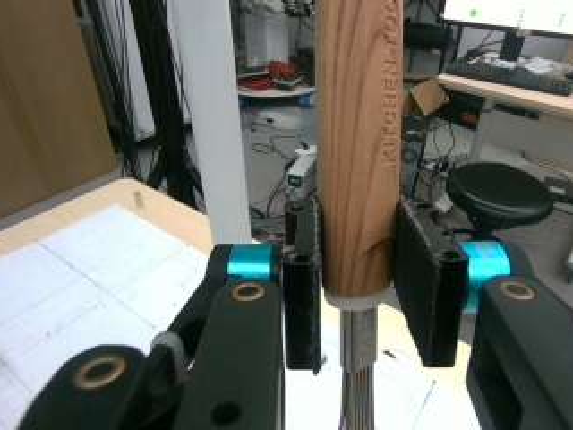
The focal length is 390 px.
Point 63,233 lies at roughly 64.1 cm from the camera.
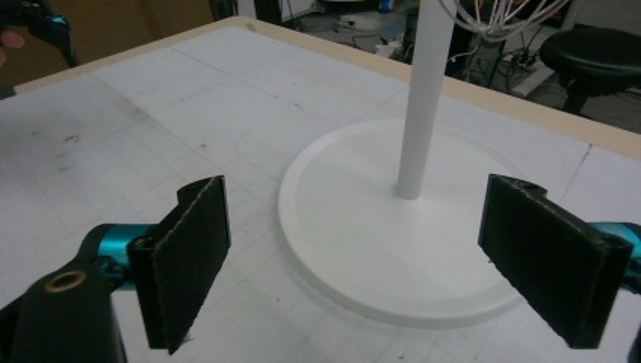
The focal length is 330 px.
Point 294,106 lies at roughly 38.6 cm from the camera.
